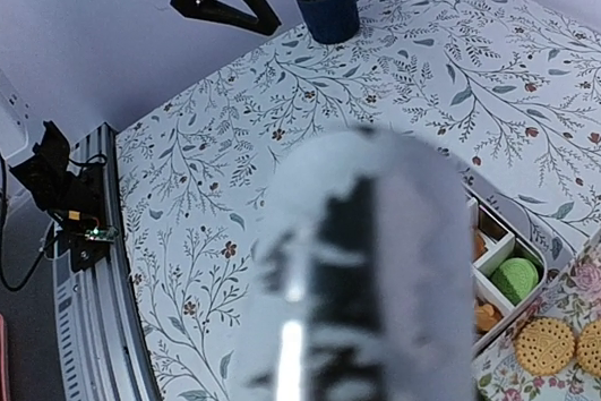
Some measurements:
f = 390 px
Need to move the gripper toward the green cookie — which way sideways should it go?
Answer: right
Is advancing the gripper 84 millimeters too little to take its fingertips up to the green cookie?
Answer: Yes.
